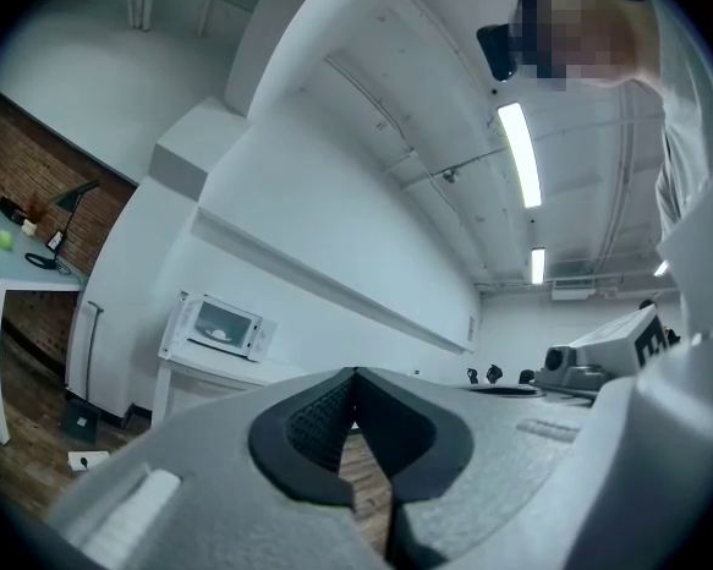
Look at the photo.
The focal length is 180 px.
Give the pixel coordinates of the microwave. Not visible? Then just say "none". x=220, y=327
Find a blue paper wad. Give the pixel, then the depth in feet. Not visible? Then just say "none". none
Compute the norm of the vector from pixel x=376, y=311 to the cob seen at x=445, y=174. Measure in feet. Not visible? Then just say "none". none
Compute the norm of the vector from pixel x=295, y=180 to pixel x=197, y=368. Measure in feet. 4.7 feet
Please tell me whether pixel x=525, y=219 or pixel x=352, y=329 is farther from the camera. pixel x=525, y=219
